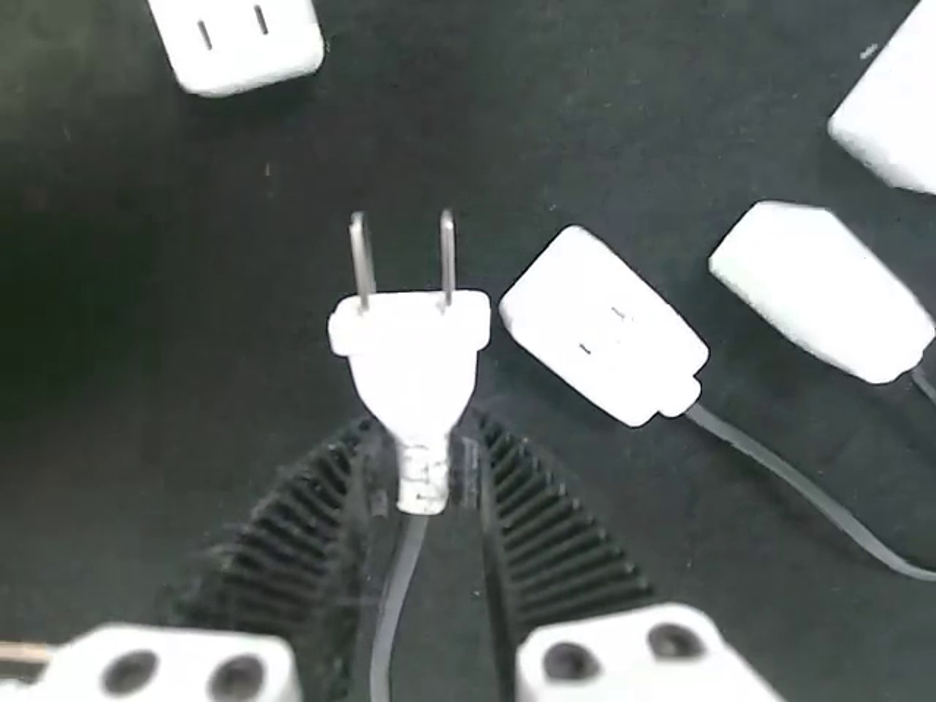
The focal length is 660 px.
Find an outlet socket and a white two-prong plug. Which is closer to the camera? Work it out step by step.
Outlet socket: pixel (236, 35), depth ≈ 13.7 cm
White two-prong plug: pixel (411, 344), depth ≈ 10.6 cm
Comparison: 10.6 < 13.7
Closer to the camera: white two-prong plug
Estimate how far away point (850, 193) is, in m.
0.18
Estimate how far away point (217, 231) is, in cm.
17.0
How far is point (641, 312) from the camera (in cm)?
16.3
